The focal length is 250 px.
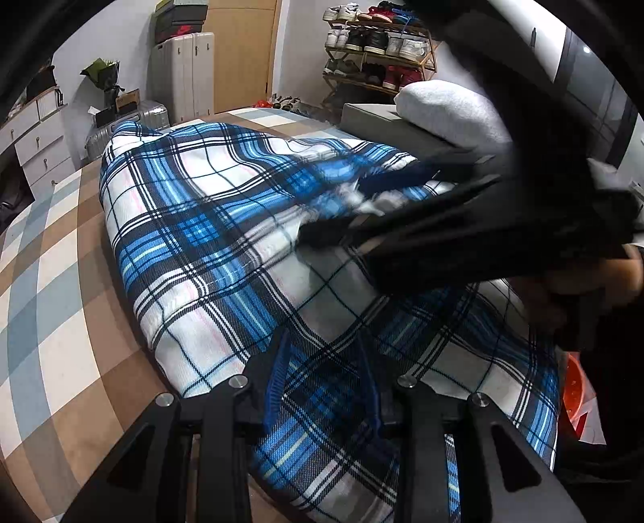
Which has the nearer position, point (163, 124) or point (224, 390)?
point (224, 390)

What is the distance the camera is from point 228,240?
13.1 cm

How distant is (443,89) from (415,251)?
326mm

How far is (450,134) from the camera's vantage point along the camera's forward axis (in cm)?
24.9

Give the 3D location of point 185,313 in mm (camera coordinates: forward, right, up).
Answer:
(104, -65, -19)

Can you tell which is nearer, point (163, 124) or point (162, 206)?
point (162, 206)

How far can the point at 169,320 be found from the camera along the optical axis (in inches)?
3.92

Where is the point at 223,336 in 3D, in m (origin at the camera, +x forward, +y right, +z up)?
(0.107, -0.046, -0.029)

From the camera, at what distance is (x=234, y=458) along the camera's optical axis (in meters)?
0.045

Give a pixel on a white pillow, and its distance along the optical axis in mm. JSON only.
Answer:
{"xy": [447, 108], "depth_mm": 232}

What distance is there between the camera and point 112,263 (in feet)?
0.449

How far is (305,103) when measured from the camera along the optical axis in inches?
60.44

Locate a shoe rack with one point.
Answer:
[378,52]

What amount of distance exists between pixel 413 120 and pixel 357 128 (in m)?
0.092

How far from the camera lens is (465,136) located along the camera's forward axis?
23.6 centimetres

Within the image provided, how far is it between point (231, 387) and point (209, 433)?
21 millimetres

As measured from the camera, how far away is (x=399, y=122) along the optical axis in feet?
0.952

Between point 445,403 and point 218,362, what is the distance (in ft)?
0.310

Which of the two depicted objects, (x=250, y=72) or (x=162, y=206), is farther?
(x=250, y=72)
